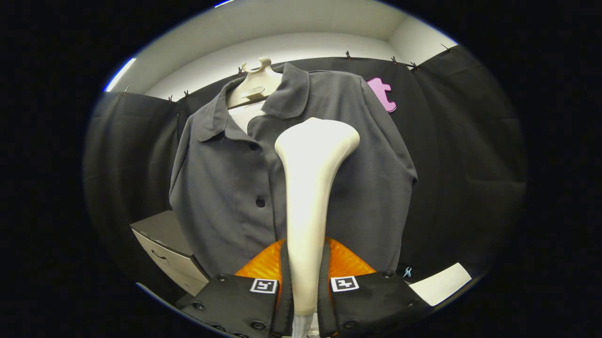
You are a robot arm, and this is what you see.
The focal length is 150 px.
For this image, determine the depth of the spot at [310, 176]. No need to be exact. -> The photo places the spot at [310, 176] at a depth of 12 cm.
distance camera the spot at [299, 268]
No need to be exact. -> The depth of the spot at [299, 268] is 9 cm.
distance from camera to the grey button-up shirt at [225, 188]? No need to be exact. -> The grey button-up shirt at [225, 188] lies at roughly 22 cm from the camera.
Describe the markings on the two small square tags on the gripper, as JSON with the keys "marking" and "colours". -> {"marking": "blocky square marker pattern", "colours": ["black", "white"]}
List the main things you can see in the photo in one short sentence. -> There is a dark grey shirt on a hanger, a cream handheld device, a gripper with orange parts, black curtains and a pink letter-shaped object.
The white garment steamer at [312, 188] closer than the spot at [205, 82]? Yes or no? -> yes
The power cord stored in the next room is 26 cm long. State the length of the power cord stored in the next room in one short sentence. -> The power cord stored in the next room is 26 cm long.
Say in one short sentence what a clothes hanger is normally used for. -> A clothes hanger is normally used to hang up garments and help them keep their shape.
